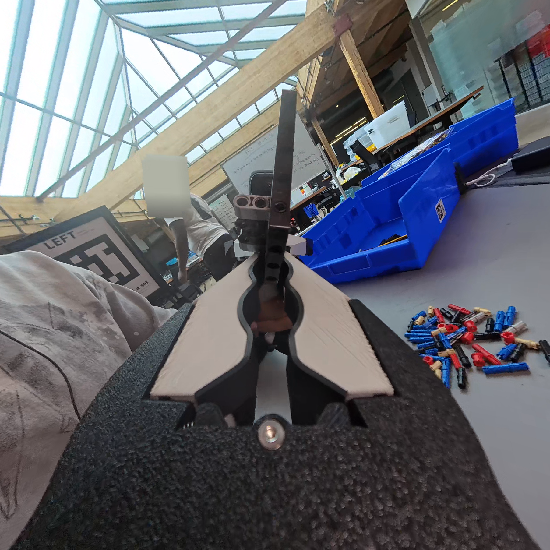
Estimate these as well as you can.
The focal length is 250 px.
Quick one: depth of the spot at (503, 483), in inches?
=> 4.9
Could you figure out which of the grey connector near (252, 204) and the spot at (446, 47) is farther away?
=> spot at (446, 47)
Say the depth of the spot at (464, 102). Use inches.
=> 103.5
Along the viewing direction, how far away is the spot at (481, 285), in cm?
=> 25.1
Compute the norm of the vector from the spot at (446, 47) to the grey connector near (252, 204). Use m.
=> 6.747
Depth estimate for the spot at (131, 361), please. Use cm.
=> 7.1
